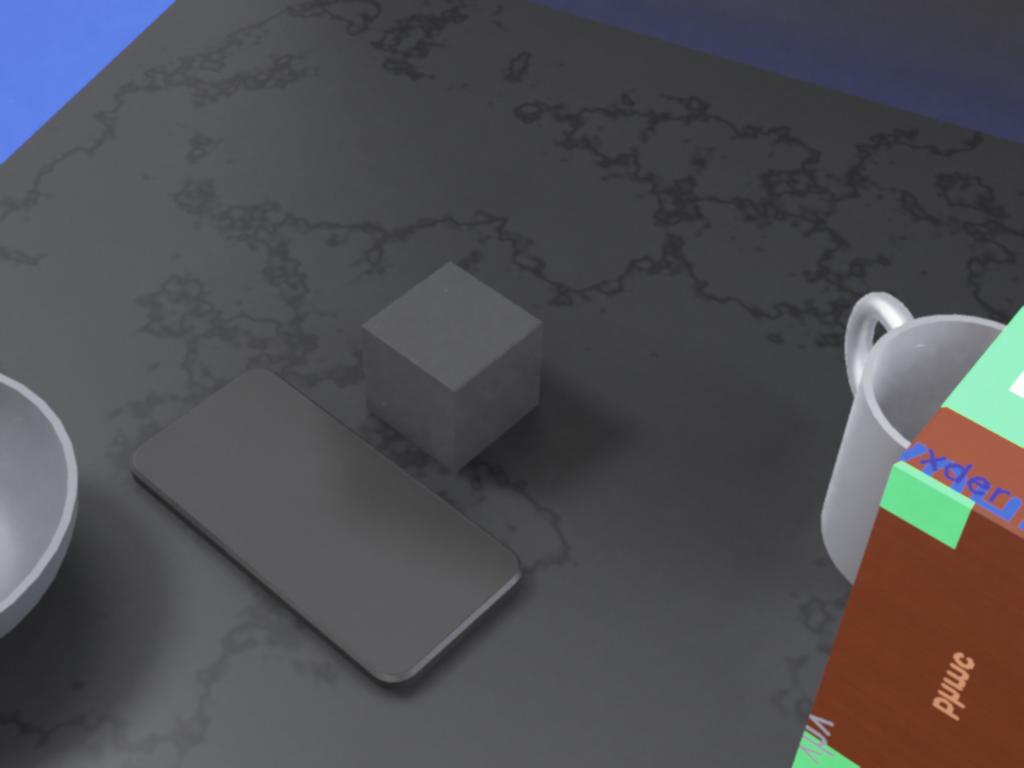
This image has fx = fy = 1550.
Along the camera's viewing axis, the block @ (452, 365) is 55.4 cm out.
The vector from the block @ (452, 365) to pixel (394, 473) has a length of 4.8 cm.
The segment joining pixel (894, 386) and pixel (510, 342) has a length of 13.8 cm.
Relative to the camera, pixel (894, 386) sits at a depth of 55.2 cm.
The camera depth at pixel (394, 473) is 57.0 cm.
The camera sees pixel (421, 472) at a depth of 58.1 cm.
From the viewpoint of this photo, pixel (510, 342) is 56.2 cm away.
